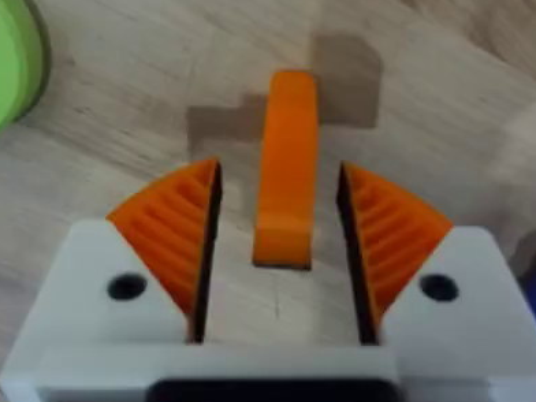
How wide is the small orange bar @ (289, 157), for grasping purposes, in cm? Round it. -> The small orange bar @ (289, 157): about 2 centimetres.
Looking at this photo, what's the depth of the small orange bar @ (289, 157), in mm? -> Its depth is about 176 millimetres.
